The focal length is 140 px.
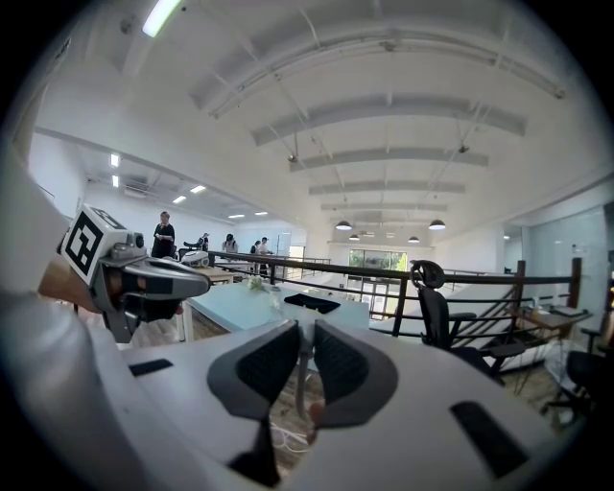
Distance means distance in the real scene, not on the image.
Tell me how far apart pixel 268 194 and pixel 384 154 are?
317.3cm

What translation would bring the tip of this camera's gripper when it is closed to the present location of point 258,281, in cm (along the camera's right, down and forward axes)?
(-43.9, 25.4, 111.4)

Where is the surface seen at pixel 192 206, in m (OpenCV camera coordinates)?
(-4.764, -1.639, 4.863)

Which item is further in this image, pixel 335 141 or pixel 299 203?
pixel 299 203

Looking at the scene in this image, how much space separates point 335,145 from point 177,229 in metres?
6.118

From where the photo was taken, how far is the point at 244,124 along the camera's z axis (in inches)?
93.08

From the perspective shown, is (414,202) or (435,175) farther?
(414,202)

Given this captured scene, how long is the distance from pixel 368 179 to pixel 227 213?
6092 millimetres

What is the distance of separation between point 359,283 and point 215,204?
827.9cm

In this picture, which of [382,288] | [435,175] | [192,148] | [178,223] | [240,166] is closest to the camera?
[192,148]

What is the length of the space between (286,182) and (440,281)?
4.493 meters

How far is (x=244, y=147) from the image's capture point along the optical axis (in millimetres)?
2708

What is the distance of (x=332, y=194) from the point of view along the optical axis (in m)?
5.348

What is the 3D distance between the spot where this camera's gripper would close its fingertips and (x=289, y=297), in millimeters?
944

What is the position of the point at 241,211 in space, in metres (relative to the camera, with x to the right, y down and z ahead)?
(-3.039, -1.584, 6.048)

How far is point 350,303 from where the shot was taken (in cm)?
104.6

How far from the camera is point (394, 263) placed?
221.25 inches

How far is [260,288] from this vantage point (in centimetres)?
119.9

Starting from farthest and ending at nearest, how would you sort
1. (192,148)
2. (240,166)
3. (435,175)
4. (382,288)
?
1. (382,288)
2. (435,175)
3. (240,166)
4. (192,148)

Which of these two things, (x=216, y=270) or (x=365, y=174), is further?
(x=365, y=174)

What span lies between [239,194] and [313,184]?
3.040 metres

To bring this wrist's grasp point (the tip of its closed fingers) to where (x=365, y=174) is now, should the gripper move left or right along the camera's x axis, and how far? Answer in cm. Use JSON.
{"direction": "right", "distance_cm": 177.1}

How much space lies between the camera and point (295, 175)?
175.04 inches

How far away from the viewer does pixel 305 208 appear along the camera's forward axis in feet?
17.931

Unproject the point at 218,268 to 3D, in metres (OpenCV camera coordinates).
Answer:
(-1.443, 0.354, 2.069)

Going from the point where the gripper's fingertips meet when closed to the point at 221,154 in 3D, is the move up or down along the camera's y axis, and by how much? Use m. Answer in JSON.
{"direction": "up", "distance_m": 1.872}

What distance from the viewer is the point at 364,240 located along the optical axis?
6204 mm
